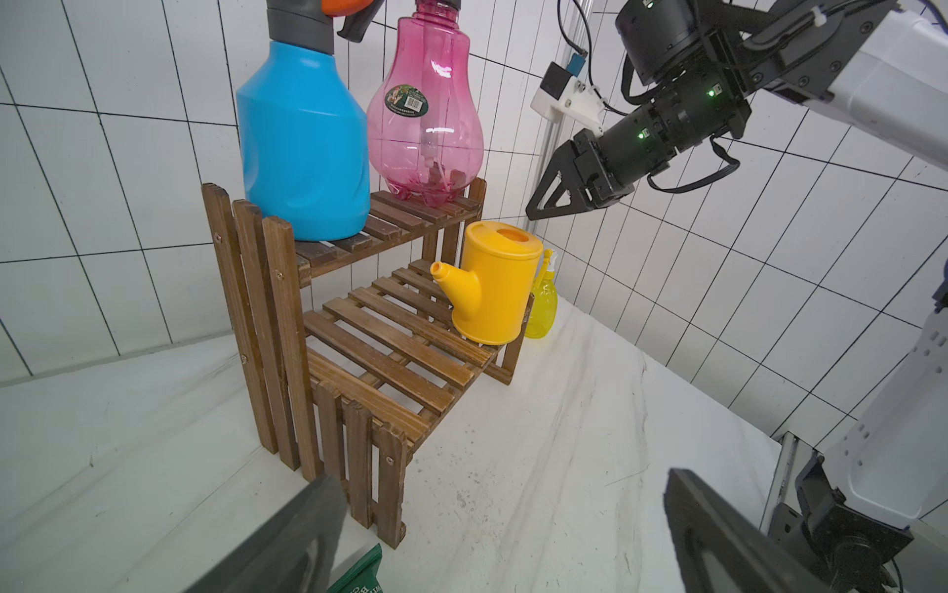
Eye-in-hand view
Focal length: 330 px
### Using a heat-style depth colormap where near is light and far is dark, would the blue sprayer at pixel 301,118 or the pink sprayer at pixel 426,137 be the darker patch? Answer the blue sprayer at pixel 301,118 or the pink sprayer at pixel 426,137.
the pink sprayer

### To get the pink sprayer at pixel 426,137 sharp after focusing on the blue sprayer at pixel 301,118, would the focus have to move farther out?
yes

